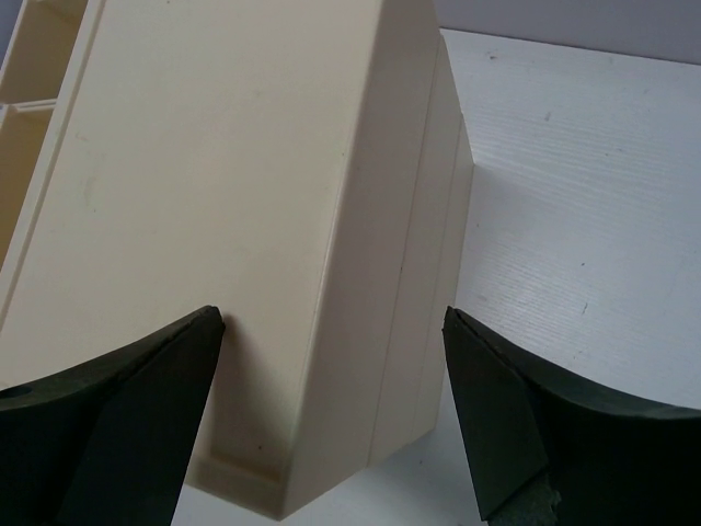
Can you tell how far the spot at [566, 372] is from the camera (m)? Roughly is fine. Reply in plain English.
The estimated depth of the spot at [566, 372] from the camera is 0.09 m.
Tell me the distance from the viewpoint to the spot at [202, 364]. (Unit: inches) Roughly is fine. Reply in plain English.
Measured from the camera, the spot at [202, 364] is 5 in away.
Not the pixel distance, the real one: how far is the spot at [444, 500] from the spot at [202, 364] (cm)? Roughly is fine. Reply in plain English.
The distance of the spot at [444, 500] from the spot at [202, 364] is about 27 cm.
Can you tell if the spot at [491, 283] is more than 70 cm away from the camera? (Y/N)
N.
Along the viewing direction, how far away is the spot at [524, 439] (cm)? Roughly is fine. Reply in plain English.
The spot at [524, 439] has a depth from the camera of 8 cm.
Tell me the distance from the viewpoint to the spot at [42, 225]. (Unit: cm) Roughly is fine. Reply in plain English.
The z-distance from the camera to the spot at [42, 225] is 20 cm.
